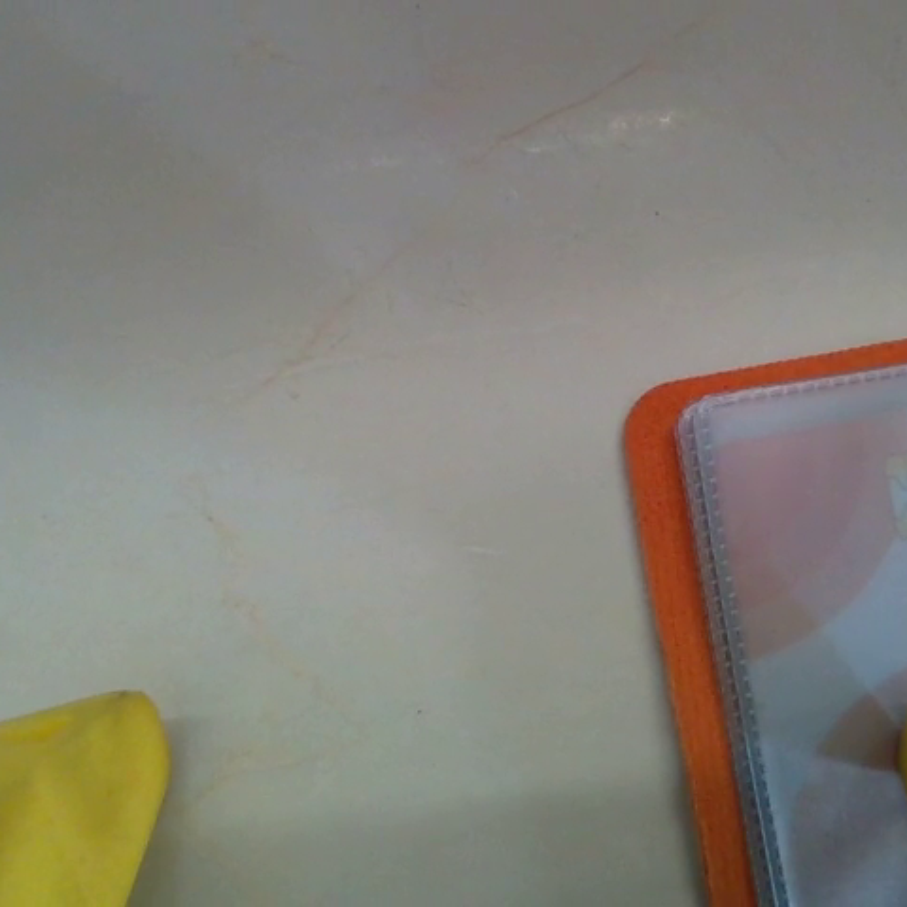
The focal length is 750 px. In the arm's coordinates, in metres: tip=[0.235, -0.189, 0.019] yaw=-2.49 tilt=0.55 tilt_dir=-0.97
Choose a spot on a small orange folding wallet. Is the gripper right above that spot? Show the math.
Small orange folding wallet: at (873, 524)
Going straight down, the gripper lands at: (531, 717)
Gap right in the picture ≈ 0.047 m
Gap up in the picture ≈ 0.026 m
Picture right, in the arm's axes = (cos(yaw), sin(yaw)) = (cos(-2.49), sin(-2.49)) = (-0.795, -0.606)
Picture up, in the arm's axes = (-sin(yaw), cos(yaw)) = (0.606, -0.795)
Move = gap right × picture right + gap up × picture up = 0.047 × (-0.795, -0.606) + 0.026 × (0.606, -0.795) = (-0.022, -0.049) m
Target = tip + move = (0.235, -0.189) + (-0.022, -0.049) = (0.213, -0.238) m
Distance to move = √((-0.022)² + (-0.049)²) = 0.054 m
Lined up (within 0.02 m)? 0.054 ≥ 0.02, so no
